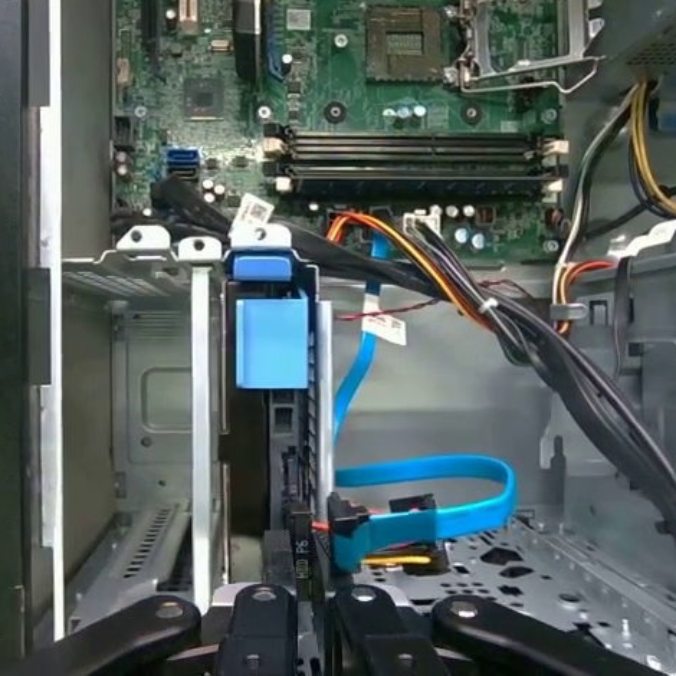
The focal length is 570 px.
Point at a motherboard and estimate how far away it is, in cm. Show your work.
Position in the image: (309, 99)
Edge pixels: (114, 125), (560, 125)
Apparent size = 560 - 114 = 446 px
Actual size ~ 24.2 cm
Distance = focal length * actual size / apparent size = 570 * 24.2 / 446 = 30.9 cm
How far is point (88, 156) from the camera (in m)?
0.247
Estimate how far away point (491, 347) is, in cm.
32.9
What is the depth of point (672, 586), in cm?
23.1
